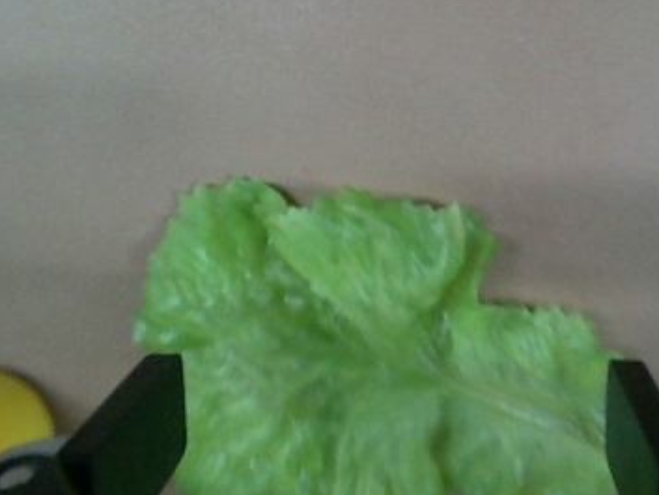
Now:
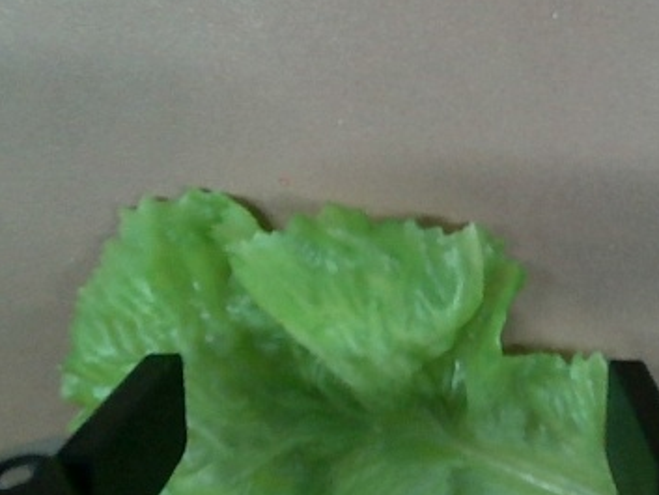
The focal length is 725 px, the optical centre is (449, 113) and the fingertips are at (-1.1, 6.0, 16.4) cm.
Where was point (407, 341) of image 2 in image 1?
[405, 293]
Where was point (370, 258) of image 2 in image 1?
[376, 228]
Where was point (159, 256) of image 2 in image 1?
[212, 229]
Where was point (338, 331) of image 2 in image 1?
[352, 285]
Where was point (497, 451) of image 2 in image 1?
[476, 382]
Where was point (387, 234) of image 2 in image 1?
[389, 210]
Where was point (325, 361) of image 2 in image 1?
[342, 309]
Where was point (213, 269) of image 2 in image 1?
[253, 240]
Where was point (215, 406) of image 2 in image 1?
[255, 346]
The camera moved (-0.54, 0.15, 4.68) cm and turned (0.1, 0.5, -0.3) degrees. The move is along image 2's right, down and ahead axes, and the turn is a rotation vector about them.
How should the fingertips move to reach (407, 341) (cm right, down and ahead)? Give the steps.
In image 1: (405, 293)
Lens distortion: small
Without the rotation = (405, 293) rotated by (-0.1, -0.5, 0.3) degrees = (398, 294)
Parallax in y = 294 − 341 = -47 px
Pixels from centre = 294 − 113 = 181 px
Depth = (focal length × move down − pixels from centre × move ahead) / parallax = (725 × 0.15 − 181 × 4.68) / (-47) = (108.75 − 847.08) / (-47) = -738.33 / (-47) = 15.7 cm
Right of the camera = (x − centre x) × depth / focal length = (407 − 449) × 15.7 / 725 = -0.9 cm
Down from the camera = (y − centre y) × depth / focal length = (341 − 113) × 15.7 / 725 = 4.9 cm
Offset = (right, down, depth) − fingertips = (-0.9, 4.9, 15.7) − (-1.1, 6.0, 16.4) = (0.2, -1.1, -0.7) cm
If I closed now, would that point be between the fingertips? maybe
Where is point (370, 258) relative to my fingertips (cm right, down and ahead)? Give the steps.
In image 1: (376, 228)
Lens distortion: small
Without the rotation = (376, 228) rotated by (-0.1, -0.5, 0.3) degrees = (369, 229)
Parallax in y = 229 − 258 = -29 px
Pixels from centre = 229 − 113 = 116 px
Depth = (focal length × move down − pixels from centre × move ahead) / parallax = (725 × 0.15 − 116 × 4.68) / (-29) = (108.75 − 542.88) / (-29) = -434.13 / (-29) = 15.0 cm
Right of the camera = (x − centre x) × depth / focal length = (370 − 449) × 15.0 / 725 = -1.6 cm
Down from the camera = (y − centre y) × depth / focal length = (258 − 113) × 15.0 / 725 = 3.0 cm
Offset = (right, down, depth) − fingertips = (-1.6, 3.0, 15.0) − (-1.1, 6.0, 16.4) = (-0.5, -3.0, -1.4) cm
If I closed now, would that point be between the fingertips? no
